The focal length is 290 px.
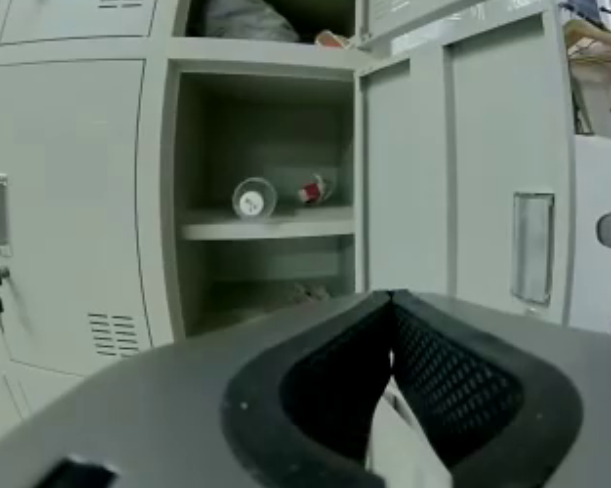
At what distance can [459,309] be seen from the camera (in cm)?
9.5

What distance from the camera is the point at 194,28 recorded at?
396 millimetres

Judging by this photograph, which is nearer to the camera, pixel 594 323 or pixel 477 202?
pixel 477 202

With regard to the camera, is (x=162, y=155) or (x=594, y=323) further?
(x=594, y=323)

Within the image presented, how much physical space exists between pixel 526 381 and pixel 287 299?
2.161ft

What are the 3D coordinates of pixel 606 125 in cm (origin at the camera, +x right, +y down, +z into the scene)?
(106.7, -34.9, 64.9)

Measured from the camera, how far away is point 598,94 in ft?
2.074

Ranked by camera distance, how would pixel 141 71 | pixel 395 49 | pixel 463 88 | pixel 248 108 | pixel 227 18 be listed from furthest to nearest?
pixel 248 108, pixel 227 18, pixel 141 71, pixel 395 49, pixel 463 88

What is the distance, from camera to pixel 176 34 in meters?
0.316

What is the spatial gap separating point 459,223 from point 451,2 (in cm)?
22.1

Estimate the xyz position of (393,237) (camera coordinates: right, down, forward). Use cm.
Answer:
(10.5, -0.5, 35.6)

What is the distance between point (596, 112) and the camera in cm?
64.0

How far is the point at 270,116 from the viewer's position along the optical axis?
2.281 feet

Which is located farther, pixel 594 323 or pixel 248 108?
pixel 248 108

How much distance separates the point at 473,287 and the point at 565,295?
0.281 feet

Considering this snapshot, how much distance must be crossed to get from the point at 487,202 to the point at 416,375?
0.617 ft

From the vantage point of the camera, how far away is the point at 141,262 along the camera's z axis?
37.4cm

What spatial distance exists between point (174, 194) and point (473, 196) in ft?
1.193

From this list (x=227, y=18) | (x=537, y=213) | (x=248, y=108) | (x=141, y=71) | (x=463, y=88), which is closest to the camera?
(x=537, y=213)

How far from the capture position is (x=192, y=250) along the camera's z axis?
20.88 inches

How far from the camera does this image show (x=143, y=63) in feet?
1.036

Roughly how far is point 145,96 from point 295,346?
0.369 meters

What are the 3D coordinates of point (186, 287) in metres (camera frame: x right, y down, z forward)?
(-0.180, 0.071, 0.473)
